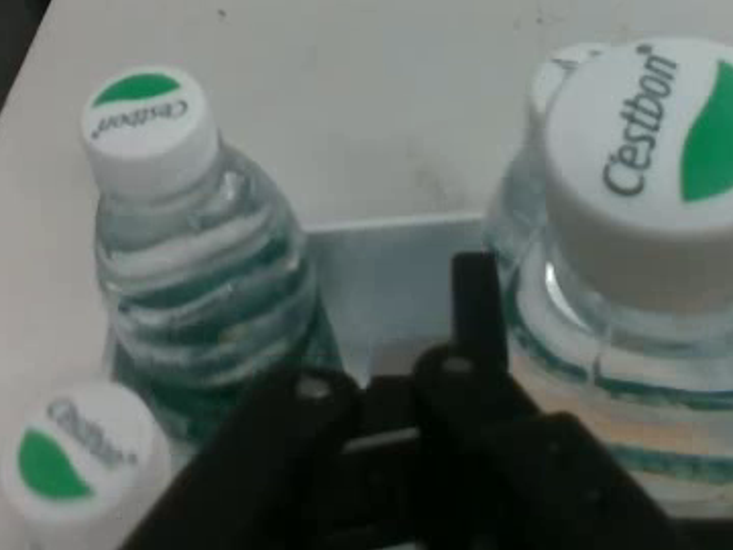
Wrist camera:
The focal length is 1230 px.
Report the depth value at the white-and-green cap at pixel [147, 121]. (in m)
0.302
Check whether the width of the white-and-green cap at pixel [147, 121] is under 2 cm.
no
